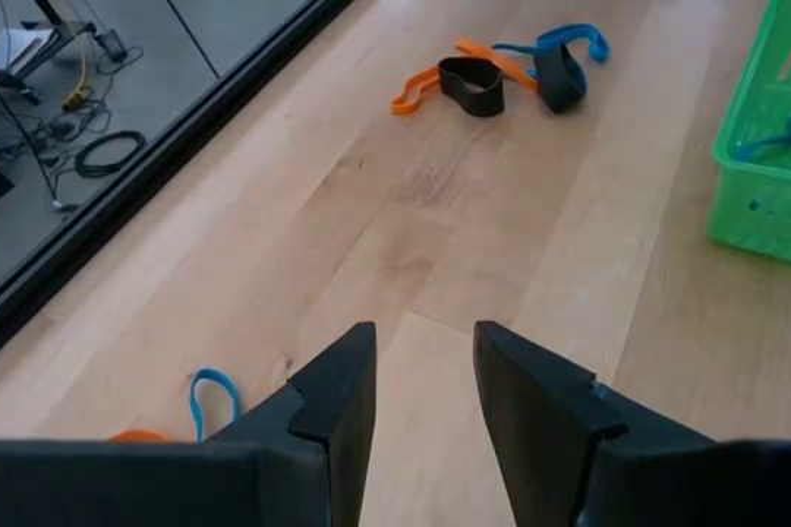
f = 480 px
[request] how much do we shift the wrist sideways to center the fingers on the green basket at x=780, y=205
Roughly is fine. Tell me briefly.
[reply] Roughly 0.14m right for the green basket at x=780, y=205.
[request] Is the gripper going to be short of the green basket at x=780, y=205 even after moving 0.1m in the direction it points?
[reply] no
